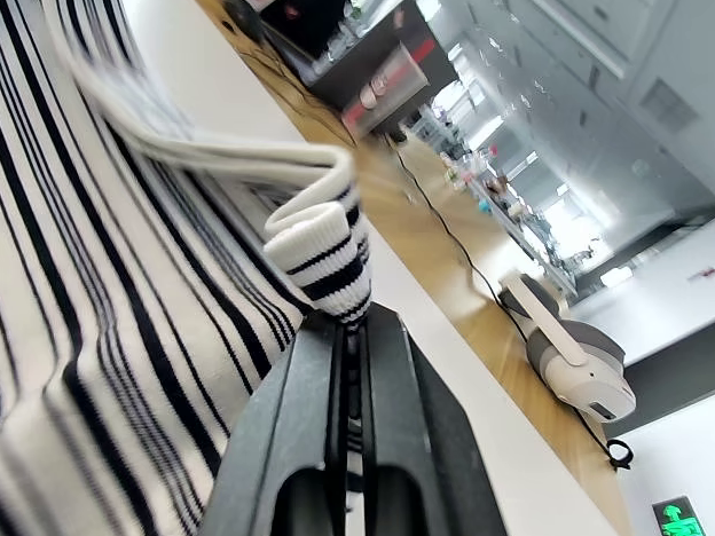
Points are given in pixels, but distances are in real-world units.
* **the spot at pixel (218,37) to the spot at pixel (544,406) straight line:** 71 cm
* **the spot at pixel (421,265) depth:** 50 cm
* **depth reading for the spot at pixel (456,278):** 58 cm
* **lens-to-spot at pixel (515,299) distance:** 64 cm
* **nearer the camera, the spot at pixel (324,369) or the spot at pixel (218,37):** The spot at pixel (324,369)
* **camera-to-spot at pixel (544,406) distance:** 46 cm
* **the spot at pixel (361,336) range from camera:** 8 cm
